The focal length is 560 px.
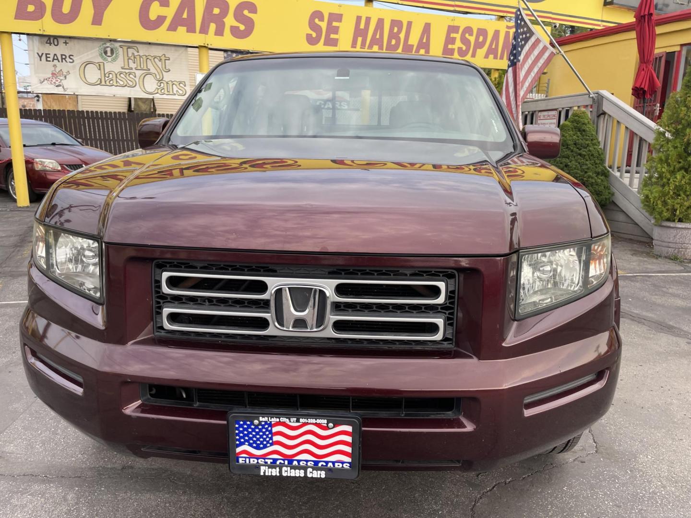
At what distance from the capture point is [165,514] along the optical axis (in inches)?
82.9

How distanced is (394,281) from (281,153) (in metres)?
0.87

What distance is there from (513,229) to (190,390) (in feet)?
3.57

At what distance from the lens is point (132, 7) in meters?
8.78

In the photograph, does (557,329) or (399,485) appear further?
(399,485)

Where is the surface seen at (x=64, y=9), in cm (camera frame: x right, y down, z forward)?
(-424, -377, 851)

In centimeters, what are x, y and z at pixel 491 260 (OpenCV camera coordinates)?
(42, 0, 162)

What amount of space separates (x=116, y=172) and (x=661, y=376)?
3.24 meters

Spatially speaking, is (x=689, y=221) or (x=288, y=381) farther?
(x=689, y=221)

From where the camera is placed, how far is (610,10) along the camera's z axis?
14.0 meters

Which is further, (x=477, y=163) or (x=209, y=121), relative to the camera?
(x=209, y=121)

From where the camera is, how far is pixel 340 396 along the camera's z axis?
1.62 m

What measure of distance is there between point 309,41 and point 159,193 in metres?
8.83

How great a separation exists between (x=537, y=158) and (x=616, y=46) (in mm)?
10955

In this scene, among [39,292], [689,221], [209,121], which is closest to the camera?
[39,292]

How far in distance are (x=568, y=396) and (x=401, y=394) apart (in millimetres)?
580

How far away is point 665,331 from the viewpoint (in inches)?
165

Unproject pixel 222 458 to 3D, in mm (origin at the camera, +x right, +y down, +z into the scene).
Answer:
(-377, 614, 1729)

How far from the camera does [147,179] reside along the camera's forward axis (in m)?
1.88

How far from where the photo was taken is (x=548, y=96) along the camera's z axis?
13.6 metres

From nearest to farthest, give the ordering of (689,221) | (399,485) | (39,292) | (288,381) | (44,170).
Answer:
(288,381) → (39,292) → (399,485) → (689,221) → (44,170)

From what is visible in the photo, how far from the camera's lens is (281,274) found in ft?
5.40

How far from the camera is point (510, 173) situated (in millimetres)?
2088
